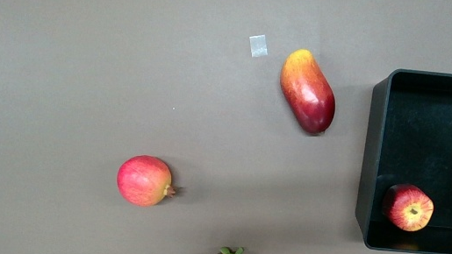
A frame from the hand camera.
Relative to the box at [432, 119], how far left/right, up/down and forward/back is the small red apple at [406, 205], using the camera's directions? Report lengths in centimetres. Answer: 5.5 cm to the left, then 13.1 cm down, then 3.5 cm back
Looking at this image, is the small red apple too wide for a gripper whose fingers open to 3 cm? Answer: Yes
